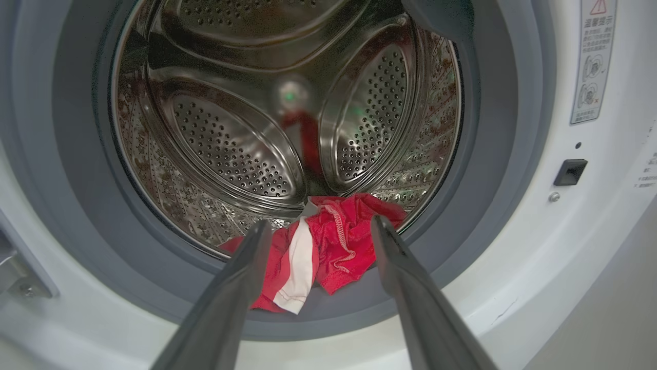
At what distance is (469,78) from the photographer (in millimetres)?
183

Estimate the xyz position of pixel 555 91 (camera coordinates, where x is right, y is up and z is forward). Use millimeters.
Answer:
(140, 53, 147)

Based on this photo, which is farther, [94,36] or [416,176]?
[416,176]

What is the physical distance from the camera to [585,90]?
0.489 ft

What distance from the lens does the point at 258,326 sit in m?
0.218

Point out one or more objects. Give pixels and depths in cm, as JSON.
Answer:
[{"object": "grey gasket", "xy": [77, 216], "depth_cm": 14.0}, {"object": "clothes", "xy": [339, 247], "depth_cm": 26.7}, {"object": "steel drum", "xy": [230, 144], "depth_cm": 45.9}]

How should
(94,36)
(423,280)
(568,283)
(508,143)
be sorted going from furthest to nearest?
(568,283)
(508,143)
(94,36)
(423,280)

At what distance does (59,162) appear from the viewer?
0.125 metres

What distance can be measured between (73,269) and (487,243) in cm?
30.0

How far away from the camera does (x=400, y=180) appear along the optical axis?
0.464 meters

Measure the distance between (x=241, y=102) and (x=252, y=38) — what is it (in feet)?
0.339

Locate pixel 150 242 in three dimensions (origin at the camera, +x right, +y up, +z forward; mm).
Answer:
(-137, -50, 195)

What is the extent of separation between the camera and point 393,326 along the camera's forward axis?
24.5 centimetres

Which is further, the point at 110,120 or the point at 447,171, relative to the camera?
the point at 447,171

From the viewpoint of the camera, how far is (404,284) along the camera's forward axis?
6.7cm

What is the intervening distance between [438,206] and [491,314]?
4.65 inches

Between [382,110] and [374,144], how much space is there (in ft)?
0.221

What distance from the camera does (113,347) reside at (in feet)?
0.645
